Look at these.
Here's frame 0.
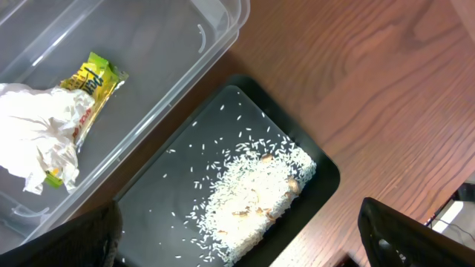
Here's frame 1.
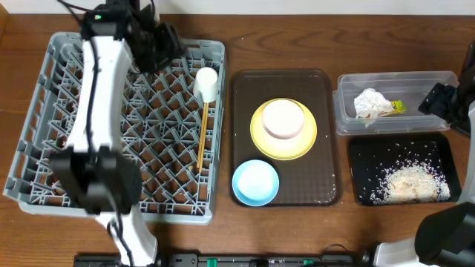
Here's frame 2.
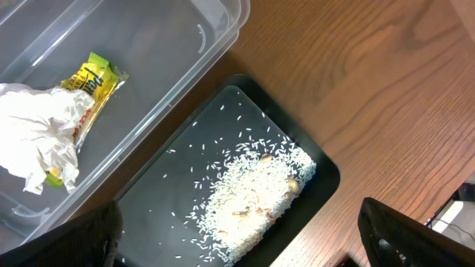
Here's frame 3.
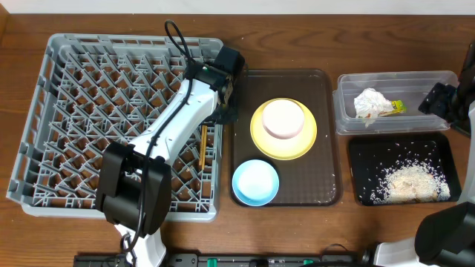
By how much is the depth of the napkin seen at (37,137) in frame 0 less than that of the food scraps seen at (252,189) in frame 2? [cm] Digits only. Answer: 9.0
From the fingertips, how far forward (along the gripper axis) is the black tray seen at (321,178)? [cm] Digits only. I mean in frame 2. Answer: 19.0
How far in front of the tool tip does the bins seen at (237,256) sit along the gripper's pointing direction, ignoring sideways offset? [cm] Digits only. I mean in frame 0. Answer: 14.7
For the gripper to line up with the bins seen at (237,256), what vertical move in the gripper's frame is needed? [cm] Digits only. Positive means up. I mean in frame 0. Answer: -20.8
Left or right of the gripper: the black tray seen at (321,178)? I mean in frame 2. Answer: right
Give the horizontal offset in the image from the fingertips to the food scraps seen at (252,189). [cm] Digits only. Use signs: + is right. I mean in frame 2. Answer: 2.0
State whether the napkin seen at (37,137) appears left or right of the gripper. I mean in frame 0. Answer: left
